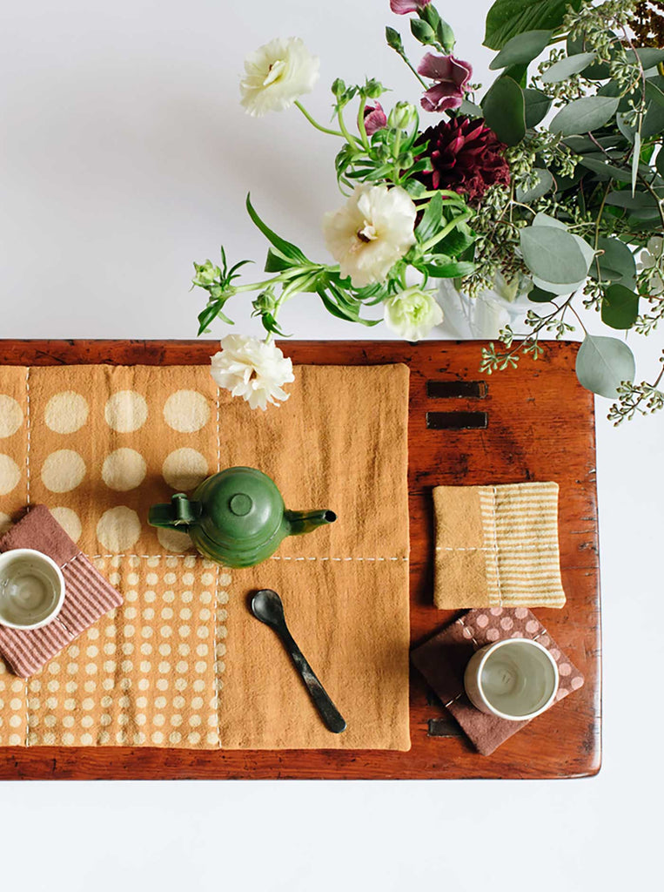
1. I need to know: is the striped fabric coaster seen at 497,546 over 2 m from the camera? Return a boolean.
false
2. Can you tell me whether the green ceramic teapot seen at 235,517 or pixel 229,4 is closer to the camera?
the green ceramic teapot seen at 235,517
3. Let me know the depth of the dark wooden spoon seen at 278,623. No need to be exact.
approx. 1.03 m
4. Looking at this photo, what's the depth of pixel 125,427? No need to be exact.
approx. 1.05 m
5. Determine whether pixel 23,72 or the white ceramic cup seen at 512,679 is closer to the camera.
the white ceramic cup seen at 512,679
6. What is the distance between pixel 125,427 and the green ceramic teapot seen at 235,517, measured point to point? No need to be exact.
approx. 0.16 m
